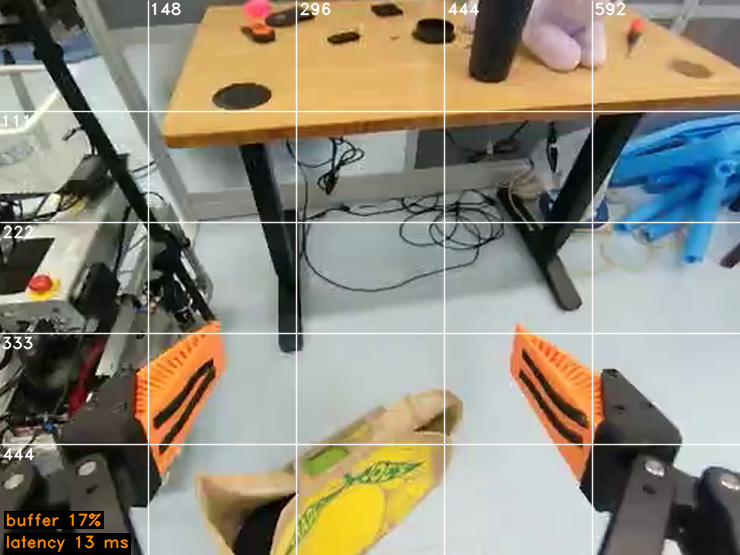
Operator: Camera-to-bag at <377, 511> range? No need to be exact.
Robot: Estimated at 74 centimetres.
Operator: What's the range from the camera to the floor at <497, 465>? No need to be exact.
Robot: 89 centimetres, roughly.
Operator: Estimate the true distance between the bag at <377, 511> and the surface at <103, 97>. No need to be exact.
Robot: Best guess: 253 centimetres.
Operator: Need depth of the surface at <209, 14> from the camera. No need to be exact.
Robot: Its depth is about 80 centimetres.
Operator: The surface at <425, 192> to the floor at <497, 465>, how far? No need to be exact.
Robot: It's about 99 centimetres.
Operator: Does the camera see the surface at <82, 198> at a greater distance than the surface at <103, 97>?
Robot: No.
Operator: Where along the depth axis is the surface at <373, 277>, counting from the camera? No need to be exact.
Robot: The depth is 123 centimetres.
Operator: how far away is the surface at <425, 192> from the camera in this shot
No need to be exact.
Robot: Somewhere near 147 centimetres.
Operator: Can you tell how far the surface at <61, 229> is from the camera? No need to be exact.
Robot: The surface at <61, 229> sits about 56 centimetres away.
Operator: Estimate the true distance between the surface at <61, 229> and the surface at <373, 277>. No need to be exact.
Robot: 83 centimetres or so.
